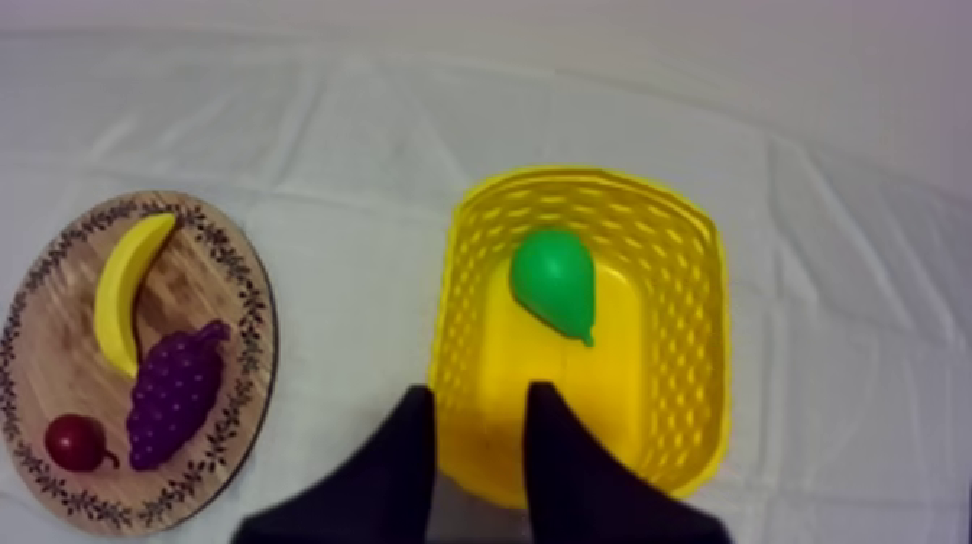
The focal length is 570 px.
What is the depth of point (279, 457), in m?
0.373
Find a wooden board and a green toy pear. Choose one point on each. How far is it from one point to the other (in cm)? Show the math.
Wooden board: at (45, 340), depth ≈ 38.6 cm
Green toy pear: at (553, 282), depth ≈ 38.9 cm
Offset across the image ≈ 45.5 cm
Depth offset = 38.9 - 38.6 = 0.3 cm
Distance = √(offset across the image² + depth offset²) = √(45.5² + 0.3²) = 45.5 cm
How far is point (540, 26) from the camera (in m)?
0.485
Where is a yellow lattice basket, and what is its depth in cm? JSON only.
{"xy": [689, 333], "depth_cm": 37.1}
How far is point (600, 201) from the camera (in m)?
0.381
